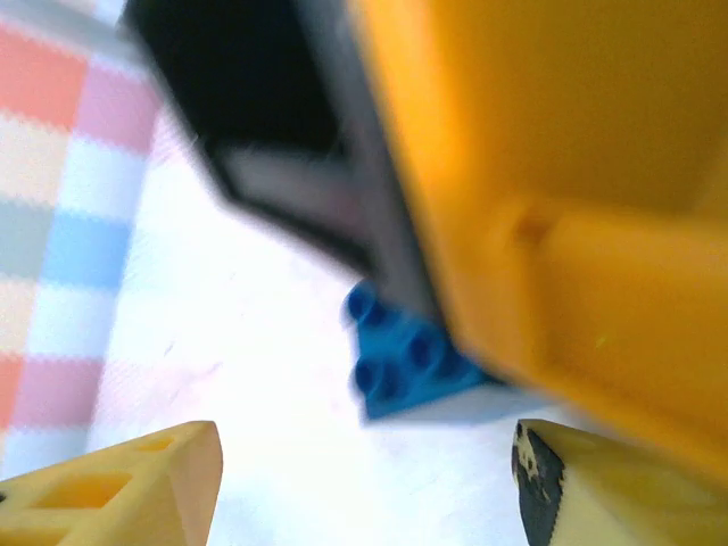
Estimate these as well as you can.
<question>Estimate how far from the lens the spot at pixel (x=18, y=283) is. Round it. Say it as you would aloud.</question>
<answer>twenty inches</answer>
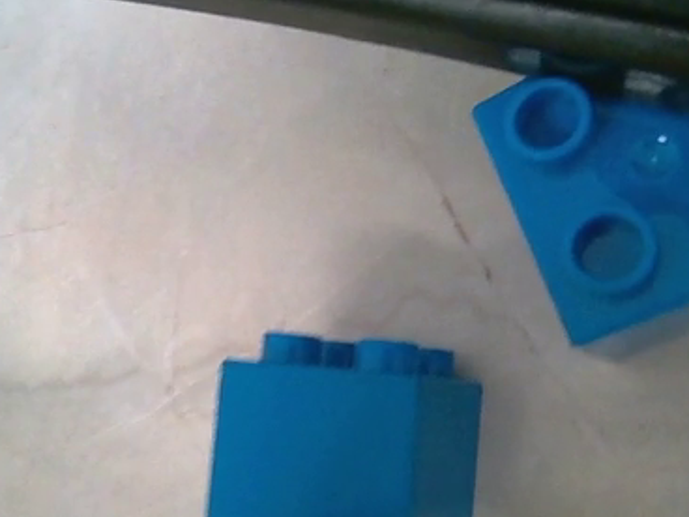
<question>Estimate how far from the lens the spot at pixel (x=680, y=64) is. Round it. Say it as you would aloud.</question>
<answer>three inches</answer>
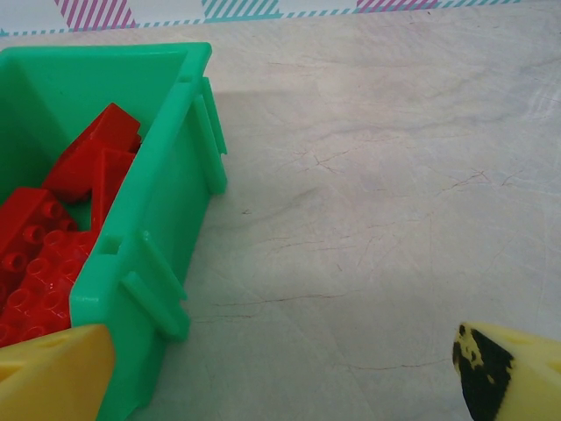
<question>Estimate how far from the lens the spot at pixel (x=379, y=159) is. Round it. Say it as you would aloud.</question>
<answer>nine inches</answer>
